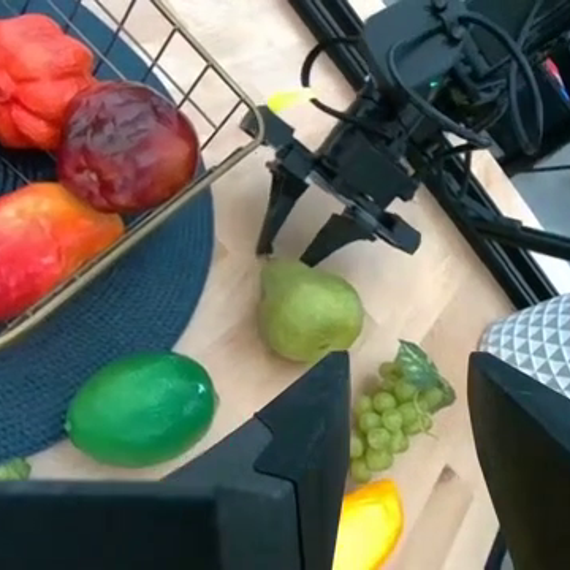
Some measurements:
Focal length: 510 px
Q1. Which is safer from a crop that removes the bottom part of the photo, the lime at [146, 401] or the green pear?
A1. The green pear.

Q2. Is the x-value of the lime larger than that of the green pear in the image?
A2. No.

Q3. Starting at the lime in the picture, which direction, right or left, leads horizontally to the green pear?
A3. Right.

